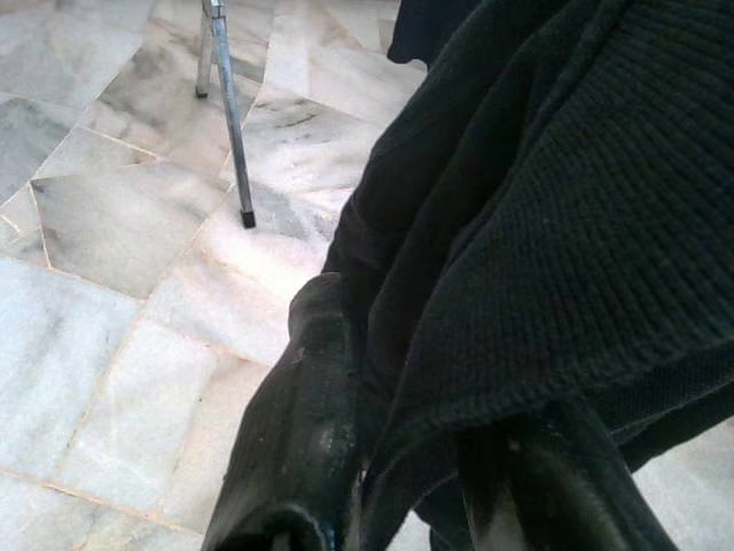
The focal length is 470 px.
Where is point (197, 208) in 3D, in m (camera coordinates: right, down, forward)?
(-0.329, -0.128, 0.869)

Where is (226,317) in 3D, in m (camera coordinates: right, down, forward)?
(-0.243, 0.068, 0.770)

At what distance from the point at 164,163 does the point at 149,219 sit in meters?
0.140

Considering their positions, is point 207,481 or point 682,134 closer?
point 682,134

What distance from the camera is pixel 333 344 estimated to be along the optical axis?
6.8 centimetres

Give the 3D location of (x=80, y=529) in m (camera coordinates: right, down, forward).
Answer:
(-0.370, 0.320, 0.585)

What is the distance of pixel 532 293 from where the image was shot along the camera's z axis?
5.8 cm

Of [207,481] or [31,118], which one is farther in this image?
[31,118]

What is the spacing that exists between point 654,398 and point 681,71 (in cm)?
6.8

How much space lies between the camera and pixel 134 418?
0.661 m

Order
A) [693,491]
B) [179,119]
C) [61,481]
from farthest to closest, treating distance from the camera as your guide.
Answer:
[179,119] → [693,491] → [61,481]

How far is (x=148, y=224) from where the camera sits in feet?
2.720

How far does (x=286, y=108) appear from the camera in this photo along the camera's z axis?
1082 millimetres

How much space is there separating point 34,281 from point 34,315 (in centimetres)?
6.1

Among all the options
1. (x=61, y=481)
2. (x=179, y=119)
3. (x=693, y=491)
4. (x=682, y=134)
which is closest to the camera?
(x=682, y=134)

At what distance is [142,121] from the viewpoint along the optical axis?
958 mm

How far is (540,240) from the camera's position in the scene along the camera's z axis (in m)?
0.059

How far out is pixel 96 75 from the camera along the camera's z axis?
1003 mm

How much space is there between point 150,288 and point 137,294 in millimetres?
22

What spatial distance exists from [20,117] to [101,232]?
1.084 ft

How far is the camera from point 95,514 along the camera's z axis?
59.7cm

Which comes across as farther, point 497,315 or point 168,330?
point 168,330

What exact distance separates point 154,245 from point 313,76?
24.52 inches
